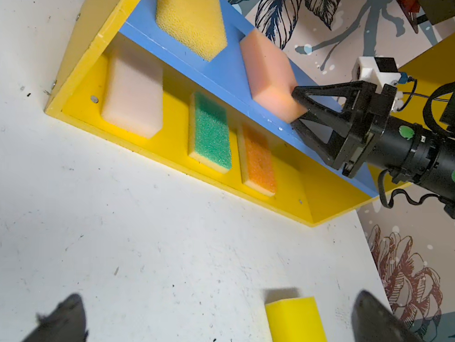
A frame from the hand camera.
### To avoid crossing, the arm entering from the image's right edge should take which object, the orange sponge at pixel (271, 79) or the white sponge at pixel (133, 96)?
the orange sponge

### If you rotated the image a half turn, which side of the orange sponge at pixel (271, 79) would the white sponge at pixel (133, 96) be on, left or right?
right

